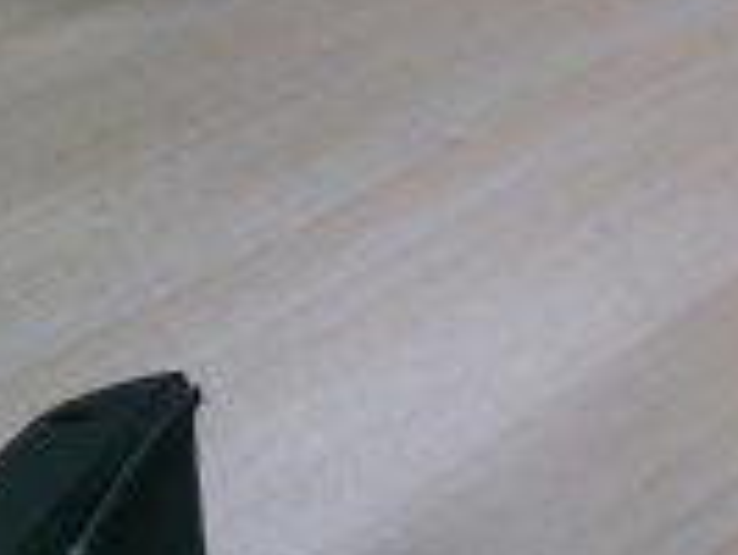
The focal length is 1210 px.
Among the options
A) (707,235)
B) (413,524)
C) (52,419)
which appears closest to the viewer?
(52,419)

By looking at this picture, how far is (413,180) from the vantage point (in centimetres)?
16.4

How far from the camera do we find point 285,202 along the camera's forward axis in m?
0.160

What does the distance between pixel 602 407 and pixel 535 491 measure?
1.5cm

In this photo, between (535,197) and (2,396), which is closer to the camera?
(2,396)

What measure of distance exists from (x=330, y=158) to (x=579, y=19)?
0.048 metres

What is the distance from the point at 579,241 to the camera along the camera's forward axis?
0.161 m

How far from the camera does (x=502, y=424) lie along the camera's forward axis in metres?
0.146

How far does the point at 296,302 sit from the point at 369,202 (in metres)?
0.018

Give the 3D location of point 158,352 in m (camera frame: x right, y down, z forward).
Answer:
(-0.024, 0.009, 0.147)

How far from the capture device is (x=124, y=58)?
17.0 cm

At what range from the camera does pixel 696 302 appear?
15.8 centimetres

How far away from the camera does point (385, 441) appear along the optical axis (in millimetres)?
143

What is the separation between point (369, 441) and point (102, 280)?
0.125ft

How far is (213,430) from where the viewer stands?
5.60 inches

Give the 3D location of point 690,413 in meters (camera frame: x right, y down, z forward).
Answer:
(0.041, 0.017, 0.149)

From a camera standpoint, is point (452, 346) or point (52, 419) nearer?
point (52, 419)

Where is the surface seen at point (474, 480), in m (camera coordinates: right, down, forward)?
(0.013, 0.024, 0.141)

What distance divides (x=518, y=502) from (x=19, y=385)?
0.194ft

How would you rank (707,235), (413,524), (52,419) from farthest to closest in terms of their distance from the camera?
1. (707,235)
2. (413,524)
3. (52,419)

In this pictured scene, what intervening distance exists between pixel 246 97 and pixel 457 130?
0.095ft

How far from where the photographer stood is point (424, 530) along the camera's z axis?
0.451ft
